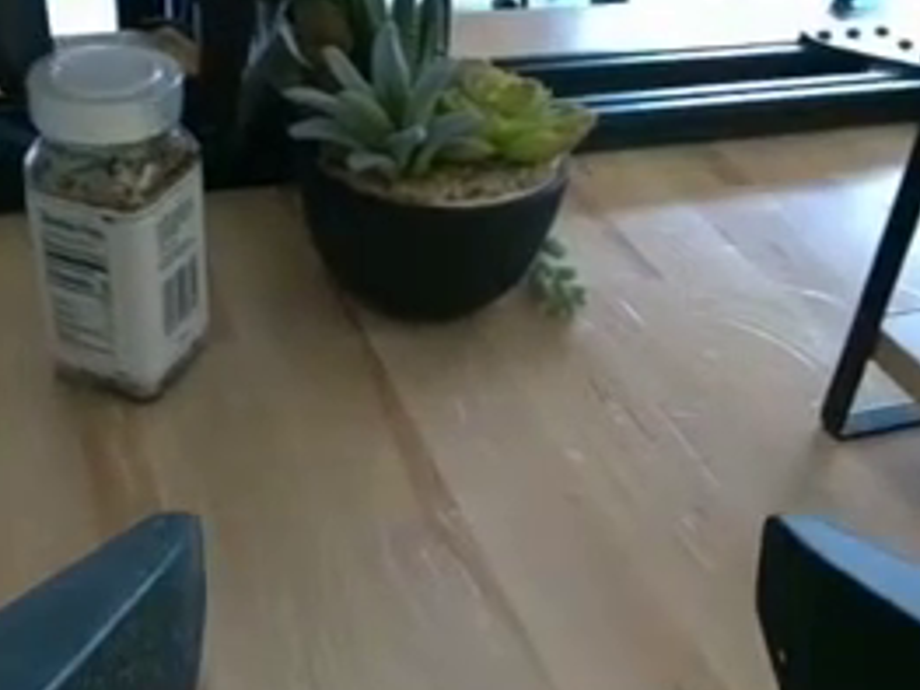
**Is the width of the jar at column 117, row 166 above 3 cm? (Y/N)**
Y.

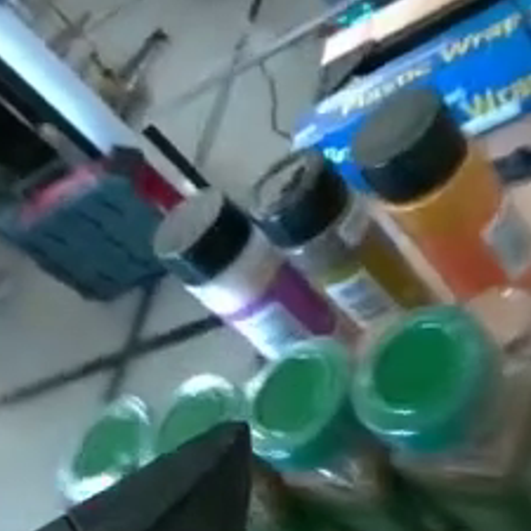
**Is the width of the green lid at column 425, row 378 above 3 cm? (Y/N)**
Y.

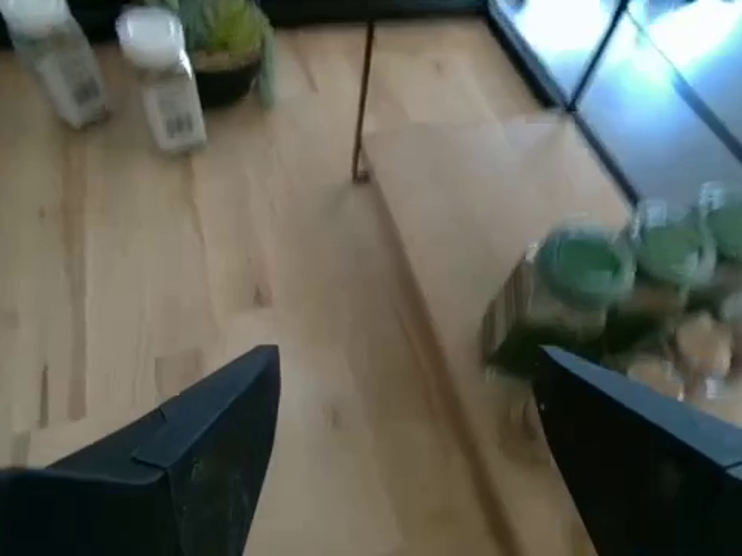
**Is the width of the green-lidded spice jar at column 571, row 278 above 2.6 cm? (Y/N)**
Y.

